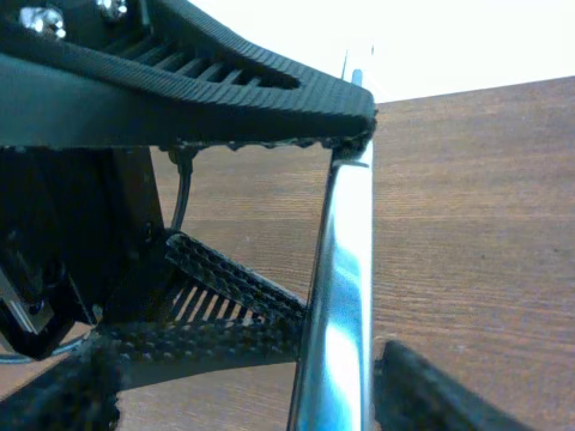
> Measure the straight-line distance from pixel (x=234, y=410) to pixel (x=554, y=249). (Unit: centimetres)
26.6cm.
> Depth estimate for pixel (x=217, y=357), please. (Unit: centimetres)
11.6cm.
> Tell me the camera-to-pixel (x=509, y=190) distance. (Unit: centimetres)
32.7cm.
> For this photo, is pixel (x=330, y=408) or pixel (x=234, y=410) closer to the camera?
Pixel (x=330, y=408).
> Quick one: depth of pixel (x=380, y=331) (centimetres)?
30.2cm.
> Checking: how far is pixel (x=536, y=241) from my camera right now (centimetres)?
29.9cm.
